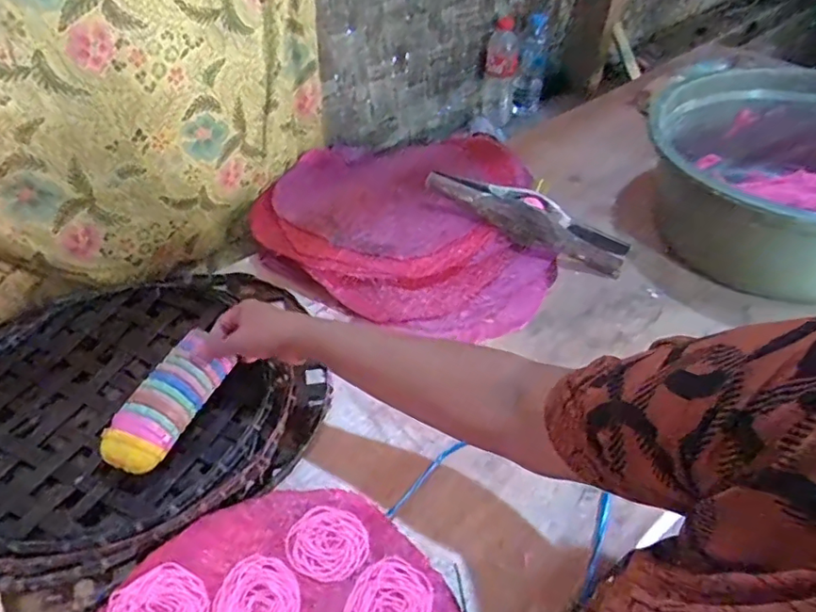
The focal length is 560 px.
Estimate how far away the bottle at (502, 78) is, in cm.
122.4
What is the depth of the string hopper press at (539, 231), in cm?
85.8
